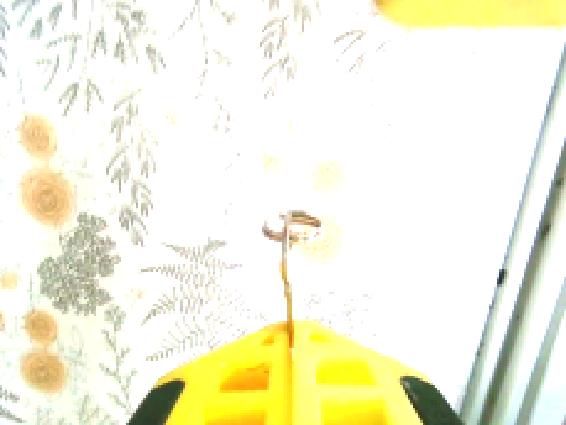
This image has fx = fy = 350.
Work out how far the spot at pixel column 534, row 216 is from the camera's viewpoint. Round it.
Approximately 0.21 m.

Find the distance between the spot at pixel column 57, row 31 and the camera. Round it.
Looks like 0.22 m.

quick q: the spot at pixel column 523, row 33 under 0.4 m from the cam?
Yep.

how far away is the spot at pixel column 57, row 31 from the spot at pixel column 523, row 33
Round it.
roughly 0.28 m

